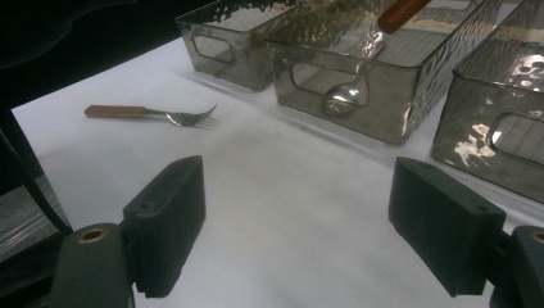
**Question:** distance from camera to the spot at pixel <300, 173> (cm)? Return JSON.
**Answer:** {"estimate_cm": 24.4}

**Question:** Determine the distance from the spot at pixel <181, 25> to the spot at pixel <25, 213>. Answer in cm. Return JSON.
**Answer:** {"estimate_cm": 129.1}

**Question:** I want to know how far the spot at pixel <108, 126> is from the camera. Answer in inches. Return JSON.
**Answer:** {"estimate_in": 13.9}

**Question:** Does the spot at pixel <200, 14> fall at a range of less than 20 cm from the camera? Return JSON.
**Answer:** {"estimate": false}

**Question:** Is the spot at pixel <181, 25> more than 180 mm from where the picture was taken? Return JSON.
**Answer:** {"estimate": true}

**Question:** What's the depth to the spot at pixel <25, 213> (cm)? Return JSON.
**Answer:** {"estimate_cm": 117.7}

